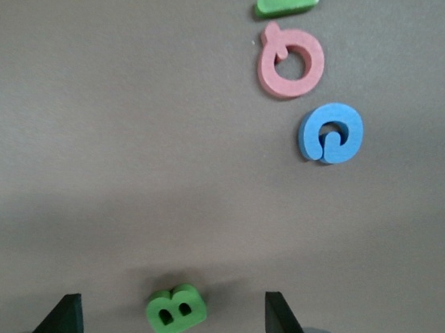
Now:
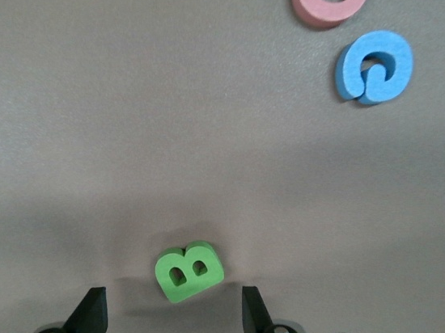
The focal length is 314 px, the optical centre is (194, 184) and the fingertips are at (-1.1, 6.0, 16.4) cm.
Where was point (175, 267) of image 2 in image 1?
[163, 309]
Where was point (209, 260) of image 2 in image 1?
[193, 302]
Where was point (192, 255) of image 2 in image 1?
[178, 298]
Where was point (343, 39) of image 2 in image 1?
[301, 109]
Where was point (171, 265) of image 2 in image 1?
[160, 307]
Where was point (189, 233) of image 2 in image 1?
[176, 277]
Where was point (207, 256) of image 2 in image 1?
[191, 299]
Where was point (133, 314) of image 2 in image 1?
out of view
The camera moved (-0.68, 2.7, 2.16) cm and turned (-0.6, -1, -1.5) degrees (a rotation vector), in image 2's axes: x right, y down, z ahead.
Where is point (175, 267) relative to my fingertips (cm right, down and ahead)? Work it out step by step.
Same point in image 1: (163, 309)
Lens distortion: small
With the camera's turn undone = (163, 309) rotated by (0.6, 1, 1.5) degrees = (165, 304)
Parallax in y = 304 - 267 = 37 px
Pixels from centre = 304 - 184 = 120 px
Depth = (focal length * move down - pixels from centre * move ahead) / parallax = (314 * 2.7 - 120 * 2.16) / 37 = (847.8 - 259.2) / 37 = 588.6 / 37 = 15.9 cm
Right of the camera = (x - centre x) * depth / focal length = (175 - 194) * 15.9 / 314 = -1.0 cm
Down from the camera = (y - centre y) * depth / focal length = (267 - 184) * 15.9 / 314 = 4.2 cm
From the fingertips = (right, down, depth) - fingertips = (-1.0, 4.2, 15.9) - (-1.1, 6.0, 16.4) = (0.1, -1.8, -0.5) cm
Is that point where the fingertips would close? no
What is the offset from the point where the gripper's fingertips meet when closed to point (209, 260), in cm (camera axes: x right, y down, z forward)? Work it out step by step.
Same point in image 1: (193, 302)
Lens distortion: small
With the camera's turn undone = (193, 302) rotated by (0.6, 1, 1.5) degrees = (195, 298)
Parallax in y = 298 - 260 = 38 px
Pixels from centre = 298 - 184 = 114 px
Depth = (focal length * move down - pixels from centre * move ahead) / parallax = (314 * 2.7 - 114 * 2.16) / 38 = (847.8 - 246.24) / 38 = 601.56 / 38 = 15.8 cm
Right of the camera = (x - centre x) * depth / focal length = (209 - 194) * 15.8 / 314 = 0.8 cm
Down from the camera = (y - centre y) * depth / focal length = (260 - 184) * 15.8 / 314 = 3.8 cm
From the fingertips = (right, down, depth) - fingertips = (0.8, 3.8, 15.8) - (-1.1, 6.0, 16.4) = (1.9, -2.2, -0.6) cm
Is that point where the fingertips would close? no
